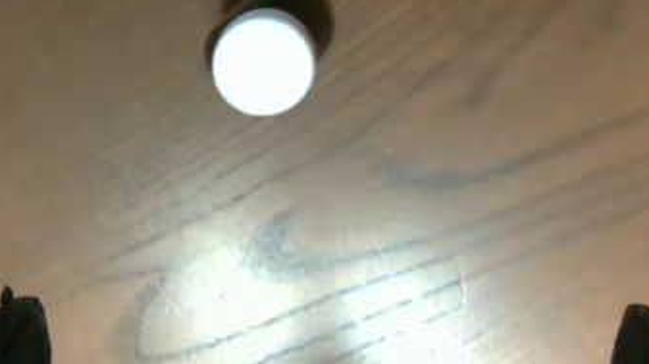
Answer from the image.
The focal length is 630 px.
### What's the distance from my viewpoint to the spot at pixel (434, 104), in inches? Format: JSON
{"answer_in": 11.9}

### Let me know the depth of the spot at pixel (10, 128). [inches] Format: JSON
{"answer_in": 11.7}

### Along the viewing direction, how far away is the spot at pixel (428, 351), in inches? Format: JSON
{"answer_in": 13.9}

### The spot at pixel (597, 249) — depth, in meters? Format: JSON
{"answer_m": 0.334}

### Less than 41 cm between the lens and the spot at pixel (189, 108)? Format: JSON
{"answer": true}

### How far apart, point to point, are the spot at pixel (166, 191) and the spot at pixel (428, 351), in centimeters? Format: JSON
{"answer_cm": 16.6}

